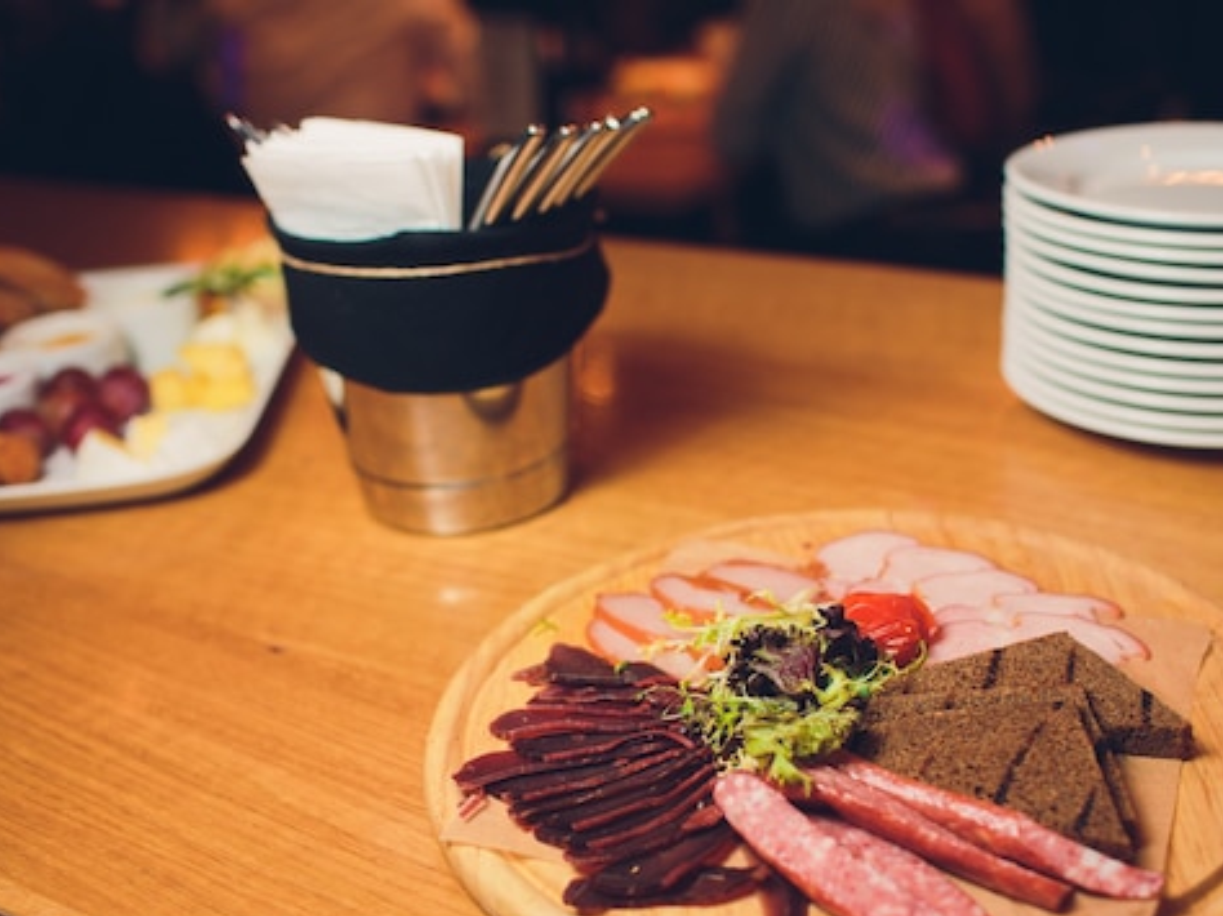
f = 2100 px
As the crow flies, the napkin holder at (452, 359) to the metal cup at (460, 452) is 57 mm.
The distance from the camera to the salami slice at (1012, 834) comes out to 703 mm.
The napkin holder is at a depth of 906 mm.
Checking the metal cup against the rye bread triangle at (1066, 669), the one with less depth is the rye bread triangle.
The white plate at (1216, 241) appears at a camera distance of 916 mm.
